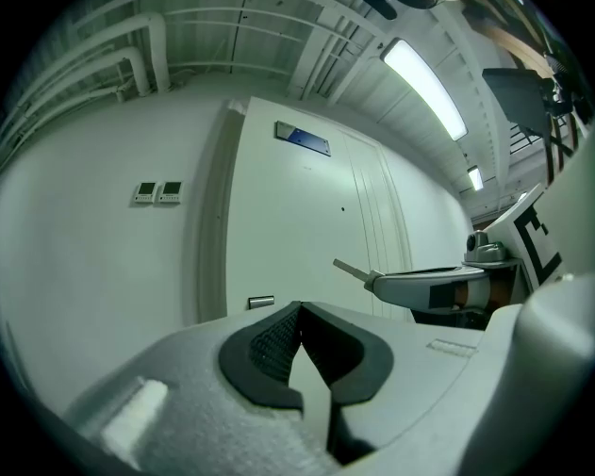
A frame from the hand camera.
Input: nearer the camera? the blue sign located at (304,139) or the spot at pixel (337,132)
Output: the blue sign located at (304,139)
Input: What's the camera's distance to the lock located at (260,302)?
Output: 35.7cm
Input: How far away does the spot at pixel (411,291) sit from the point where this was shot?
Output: 9.7cm
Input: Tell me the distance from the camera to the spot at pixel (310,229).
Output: 48.2cm
